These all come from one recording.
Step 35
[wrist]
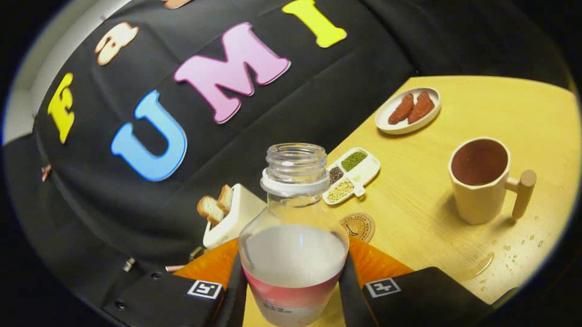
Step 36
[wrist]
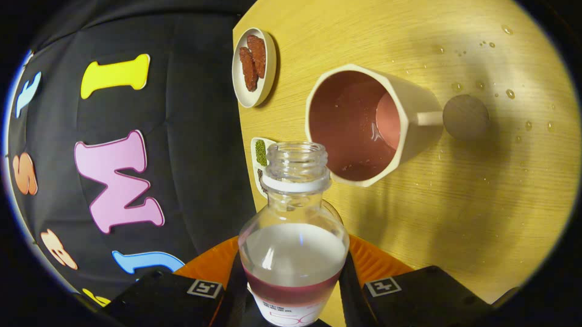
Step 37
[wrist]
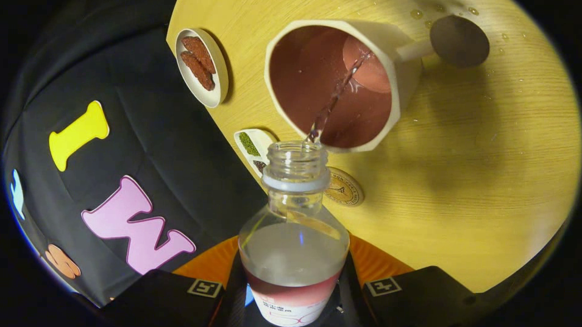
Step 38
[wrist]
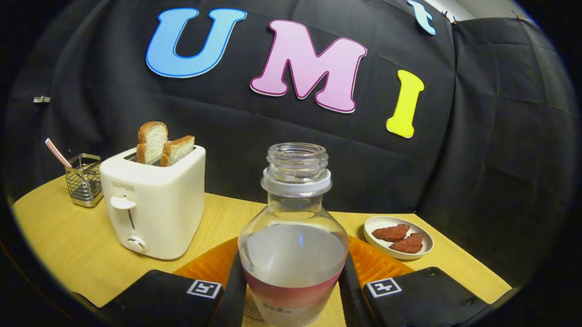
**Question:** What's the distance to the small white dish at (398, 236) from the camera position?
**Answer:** Around 16.2 in.

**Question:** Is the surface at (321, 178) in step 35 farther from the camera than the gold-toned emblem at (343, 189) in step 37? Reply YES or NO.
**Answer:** NO.

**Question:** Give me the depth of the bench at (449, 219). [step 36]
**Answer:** Around 5.9 in.

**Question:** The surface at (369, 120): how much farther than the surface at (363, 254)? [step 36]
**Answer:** Around 3.1 in.

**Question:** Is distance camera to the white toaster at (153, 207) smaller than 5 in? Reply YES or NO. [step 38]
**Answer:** NO.

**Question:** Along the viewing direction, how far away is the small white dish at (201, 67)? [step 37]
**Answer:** Around 13.0 in.

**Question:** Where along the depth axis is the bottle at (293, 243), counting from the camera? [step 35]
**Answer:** Around 3.3 in.

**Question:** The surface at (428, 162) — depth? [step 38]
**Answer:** Around 31.0 in.

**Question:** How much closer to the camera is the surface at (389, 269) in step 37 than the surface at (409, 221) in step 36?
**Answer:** 4.5 in.

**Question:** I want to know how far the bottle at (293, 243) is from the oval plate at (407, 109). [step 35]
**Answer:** Around 22.5 in.

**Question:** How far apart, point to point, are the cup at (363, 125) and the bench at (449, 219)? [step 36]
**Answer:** Around 5.8 in.

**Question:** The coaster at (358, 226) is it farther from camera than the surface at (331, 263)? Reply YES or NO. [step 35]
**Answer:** YES.

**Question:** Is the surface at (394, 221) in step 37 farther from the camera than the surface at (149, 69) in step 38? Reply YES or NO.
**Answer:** NO.

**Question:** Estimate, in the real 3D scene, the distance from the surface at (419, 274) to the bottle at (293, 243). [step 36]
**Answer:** Around 2.5 in.

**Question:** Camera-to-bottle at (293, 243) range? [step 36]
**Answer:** Around 3.4 in.

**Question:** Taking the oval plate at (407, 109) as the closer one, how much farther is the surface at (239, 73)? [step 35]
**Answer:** Around 4.8 in.

